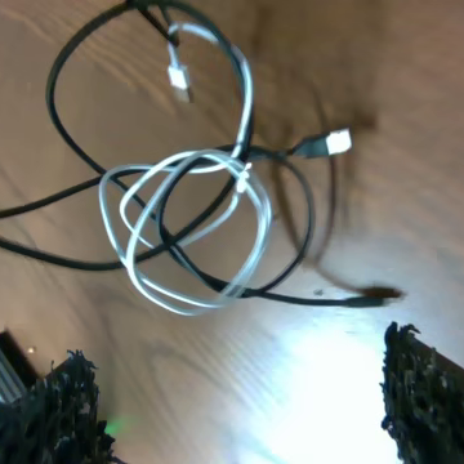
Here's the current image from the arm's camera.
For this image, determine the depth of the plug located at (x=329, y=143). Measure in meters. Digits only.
0.278

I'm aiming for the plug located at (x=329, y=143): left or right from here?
right

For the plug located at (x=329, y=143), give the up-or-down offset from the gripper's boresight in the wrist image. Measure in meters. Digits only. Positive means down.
-0.008

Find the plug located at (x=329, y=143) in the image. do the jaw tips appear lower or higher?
lower

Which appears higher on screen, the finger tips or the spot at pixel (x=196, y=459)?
the finger tips

